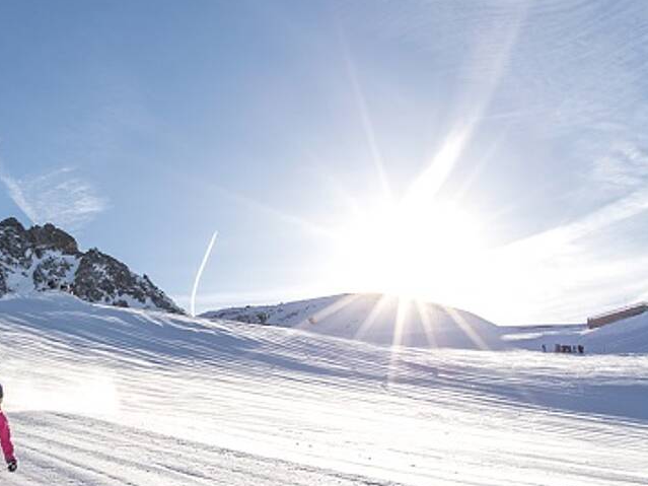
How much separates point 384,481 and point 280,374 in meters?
18.1

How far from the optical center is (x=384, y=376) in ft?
88.9

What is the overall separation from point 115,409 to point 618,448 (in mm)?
9277

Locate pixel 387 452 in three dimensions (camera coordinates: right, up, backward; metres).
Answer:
(0.73, -3.02, -10.96)

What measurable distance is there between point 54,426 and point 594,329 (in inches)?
2242

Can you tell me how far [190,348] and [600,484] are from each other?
2216 cm

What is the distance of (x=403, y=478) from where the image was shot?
8.39 meters

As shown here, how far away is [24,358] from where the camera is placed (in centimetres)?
2362

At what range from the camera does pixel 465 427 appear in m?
16.8

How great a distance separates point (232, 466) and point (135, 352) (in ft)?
69.8

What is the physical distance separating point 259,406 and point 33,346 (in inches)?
544

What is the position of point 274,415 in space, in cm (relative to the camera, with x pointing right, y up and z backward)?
(-118, -358, -1512)

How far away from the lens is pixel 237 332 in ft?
113

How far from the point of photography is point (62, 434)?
8759mm

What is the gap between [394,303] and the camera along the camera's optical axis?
84.2m

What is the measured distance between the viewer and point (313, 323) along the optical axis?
75428 mm

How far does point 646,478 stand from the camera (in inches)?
441

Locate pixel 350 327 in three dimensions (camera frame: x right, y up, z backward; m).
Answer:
(1.40, -8.16, -72.05)

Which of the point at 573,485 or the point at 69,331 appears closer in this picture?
the point at 573,485
